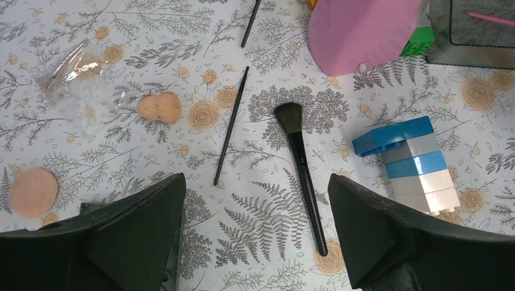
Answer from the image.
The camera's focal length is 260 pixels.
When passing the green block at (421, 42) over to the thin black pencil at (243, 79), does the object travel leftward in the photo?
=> yes
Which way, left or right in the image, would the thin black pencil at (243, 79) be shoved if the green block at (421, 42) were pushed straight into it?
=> left
